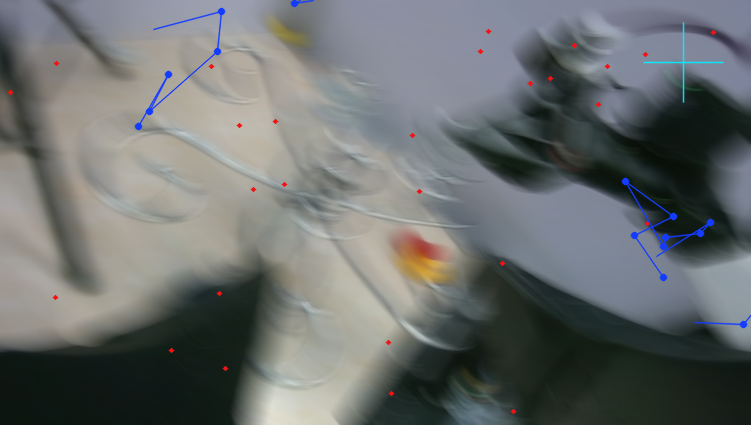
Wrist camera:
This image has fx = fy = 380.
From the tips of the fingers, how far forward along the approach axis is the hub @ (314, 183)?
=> Estimated 10.0 cm.
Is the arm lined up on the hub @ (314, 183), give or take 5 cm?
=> No.
